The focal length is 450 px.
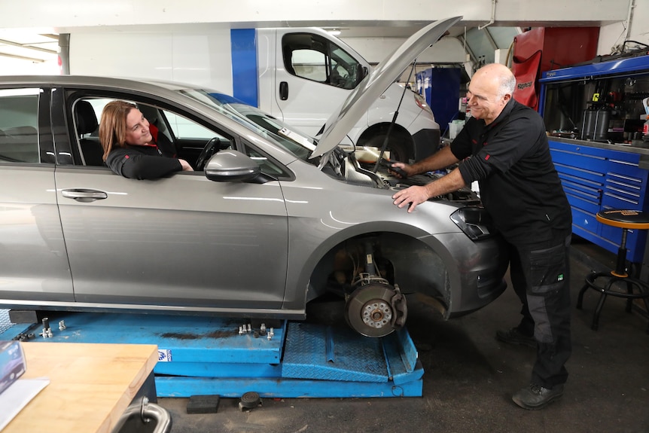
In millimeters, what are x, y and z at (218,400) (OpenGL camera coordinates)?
(-533, -925, -2268)

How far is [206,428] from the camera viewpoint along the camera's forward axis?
6.98ft

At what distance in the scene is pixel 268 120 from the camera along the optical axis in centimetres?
292

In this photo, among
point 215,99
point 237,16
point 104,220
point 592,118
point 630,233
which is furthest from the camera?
point 237,16

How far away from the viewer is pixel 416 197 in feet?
7.15

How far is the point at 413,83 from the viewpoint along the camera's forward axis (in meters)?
12.9

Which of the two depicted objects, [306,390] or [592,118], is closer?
[306,390]

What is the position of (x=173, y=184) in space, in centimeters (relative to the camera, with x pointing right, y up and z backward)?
(-73, 16, -218)

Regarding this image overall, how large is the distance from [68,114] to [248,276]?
121 centimetres

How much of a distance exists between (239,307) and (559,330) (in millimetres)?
1623

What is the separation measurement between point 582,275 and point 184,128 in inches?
146

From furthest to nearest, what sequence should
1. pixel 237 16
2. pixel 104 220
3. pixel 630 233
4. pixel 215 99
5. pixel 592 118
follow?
pixel 237 16, pixel 592 118, pixel 630 233, pixel 215 99, pixel 104 220

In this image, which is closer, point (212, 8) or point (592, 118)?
point (592, 118)

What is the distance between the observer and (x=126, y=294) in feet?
7.54

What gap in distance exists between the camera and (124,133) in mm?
2275

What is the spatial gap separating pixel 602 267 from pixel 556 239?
2.30 metres

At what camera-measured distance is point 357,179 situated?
2.41 m

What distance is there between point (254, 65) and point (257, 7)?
68 centimetres

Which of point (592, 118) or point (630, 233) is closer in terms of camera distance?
point (630, 233)

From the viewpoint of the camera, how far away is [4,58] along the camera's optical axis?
39.2 ft

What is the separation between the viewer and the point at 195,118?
2.26 m

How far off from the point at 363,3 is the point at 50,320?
4.78 meters

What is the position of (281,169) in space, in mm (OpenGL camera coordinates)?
(-209, 234, -2217)
